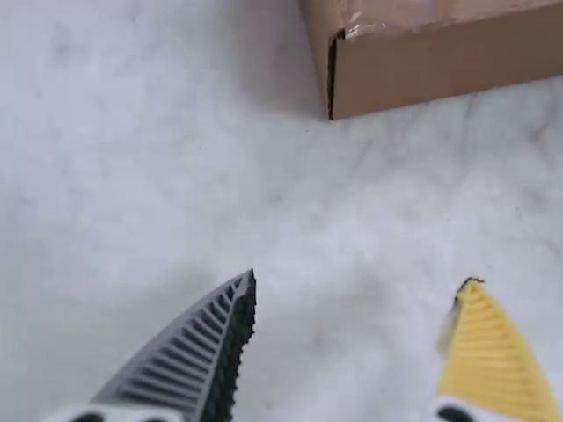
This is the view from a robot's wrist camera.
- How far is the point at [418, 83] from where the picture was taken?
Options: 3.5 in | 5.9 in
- 5.9 in
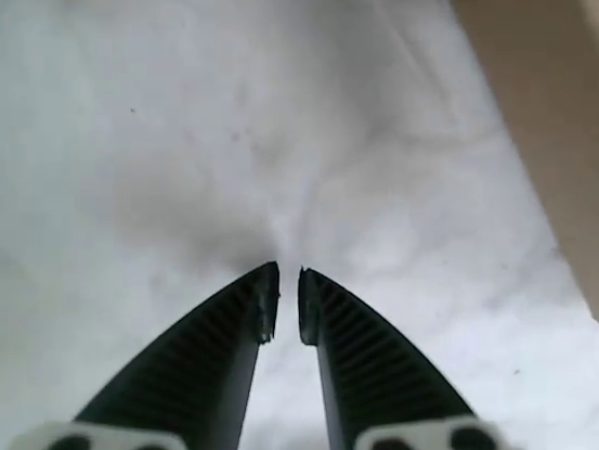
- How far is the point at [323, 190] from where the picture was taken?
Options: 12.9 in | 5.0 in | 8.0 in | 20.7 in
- 5.0 in
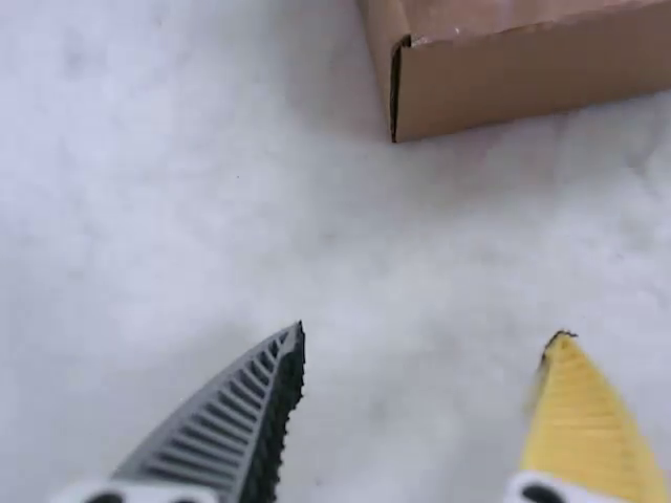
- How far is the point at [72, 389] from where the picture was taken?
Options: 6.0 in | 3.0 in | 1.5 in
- 6.0 in
